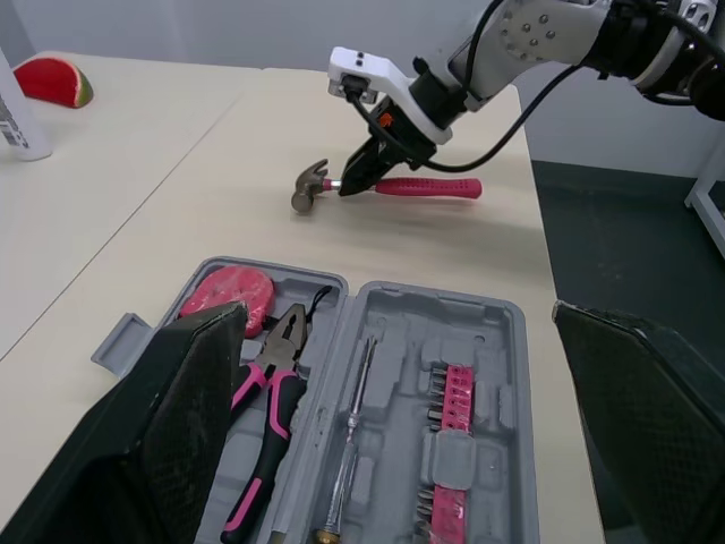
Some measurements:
Prompt: What distance is the tool case at pixel column 397, row 373 from the camera at (cm)? Leave out the unit.
Response: 28.0

Prompt: What distance is point column 372, row 328 from the camera at (cm)? Leave out the unit.
Response: 31.2

Prompt: What distance is point column 366, row 349 from the camera at (cm)? Leave out the unit.
Response: 29.9

Prompt: What distance is point column 218, row 452 from the camera at (cm)? Leave out the unit.
Response: 8.0

Prompt: What distance is point column 355, row 419 from the camera at (cm)? Leave out the unit.
Response: 25.9

